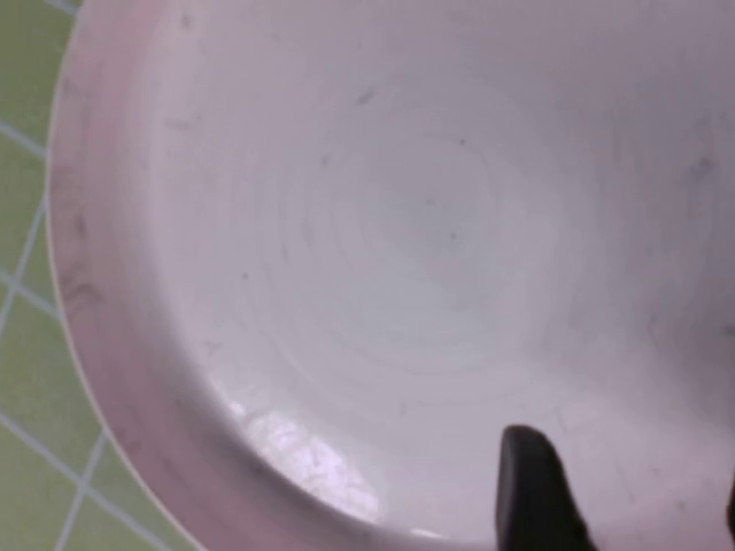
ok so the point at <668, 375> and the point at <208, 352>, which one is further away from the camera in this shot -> the point at <208, 352>
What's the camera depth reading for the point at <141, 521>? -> 0.207 m
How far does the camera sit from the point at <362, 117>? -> 0.175 m
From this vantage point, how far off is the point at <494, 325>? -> 0.165 m
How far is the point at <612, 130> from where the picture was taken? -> 0.154 m
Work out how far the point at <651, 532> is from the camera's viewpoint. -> 0.155 m
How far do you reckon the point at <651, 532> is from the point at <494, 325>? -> 0.056 m
